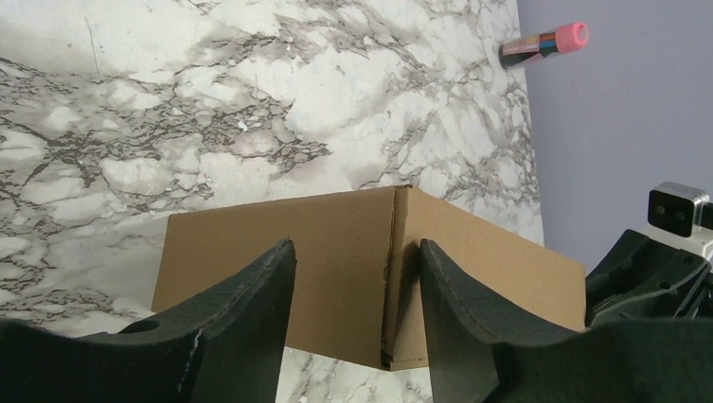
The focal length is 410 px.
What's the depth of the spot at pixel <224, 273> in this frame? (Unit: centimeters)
It's roughly 20.8 centimeters from the lens.

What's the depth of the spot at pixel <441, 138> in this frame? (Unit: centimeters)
It's roughly 52.5 centimeters from the lens.

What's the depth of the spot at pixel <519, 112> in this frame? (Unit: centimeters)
It's roughly 73.9 centimeters from the lens.

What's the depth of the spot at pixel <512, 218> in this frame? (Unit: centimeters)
It's roughly 68.0 centimeters from the lens.

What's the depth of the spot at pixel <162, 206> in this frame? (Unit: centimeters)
It's roughly 26.3 centimeters from the lens.

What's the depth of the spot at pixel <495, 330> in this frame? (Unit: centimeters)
It's roughly 6.9 centimeters from the lens.

